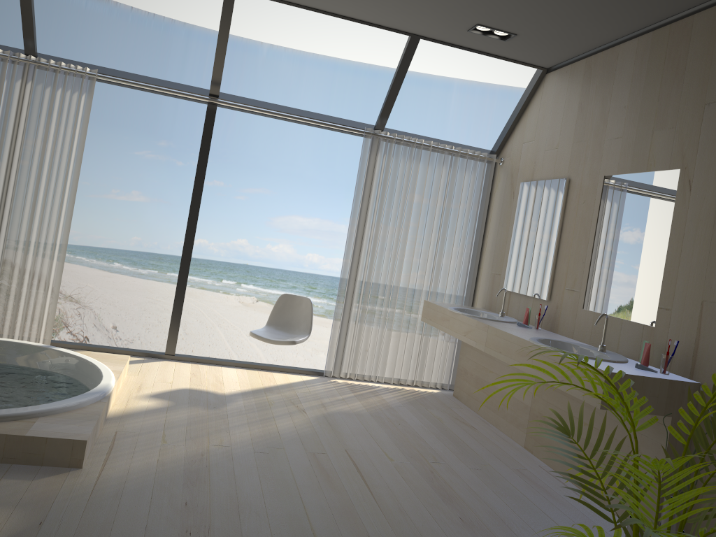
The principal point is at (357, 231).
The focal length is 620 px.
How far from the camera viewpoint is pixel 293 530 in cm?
246

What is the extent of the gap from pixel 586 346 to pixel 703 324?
2.39 feet

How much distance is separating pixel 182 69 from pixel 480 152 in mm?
11080

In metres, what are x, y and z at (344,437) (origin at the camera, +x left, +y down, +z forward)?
(0.08, 1.23, 3.71)

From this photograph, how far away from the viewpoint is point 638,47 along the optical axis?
385cm

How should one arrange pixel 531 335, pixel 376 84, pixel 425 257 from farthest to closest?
pixel 376 84 > pixel 425 257 > pixel 531 335

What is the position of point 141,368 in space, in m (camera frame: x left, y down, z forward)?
(1.57, 0.99, 4.50)

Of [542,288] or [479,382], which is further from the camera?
[479,382]

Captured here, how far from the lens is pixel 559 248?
432 centimetres

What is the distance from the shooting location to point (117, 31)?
13936mm

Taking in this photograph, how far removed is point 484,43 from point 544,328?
2102 millimetres

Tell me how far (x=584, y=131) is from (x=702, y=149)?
1114 mm

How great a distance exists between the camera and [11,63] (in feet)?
14.6

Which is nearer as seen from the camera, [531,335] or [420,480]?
[420,480]

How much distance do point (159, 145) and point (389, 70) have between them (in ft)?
19.2

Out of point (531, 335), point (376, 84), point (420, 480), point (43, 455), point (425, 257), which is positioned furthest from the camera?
point (376, 84)

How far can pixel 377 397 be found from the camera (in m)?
4.79

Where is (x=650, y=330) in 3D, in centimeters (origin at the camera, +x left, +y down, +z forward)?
(-158, 54, 335)

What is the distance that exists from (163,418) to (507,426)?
91.6 inches

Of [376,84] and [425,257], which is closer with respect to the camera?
[425,257]

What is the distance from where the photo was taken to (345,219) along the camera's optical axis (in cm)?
1539

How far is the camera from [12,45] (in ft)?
41.7

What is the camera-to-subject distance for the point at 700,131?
3.24 metres
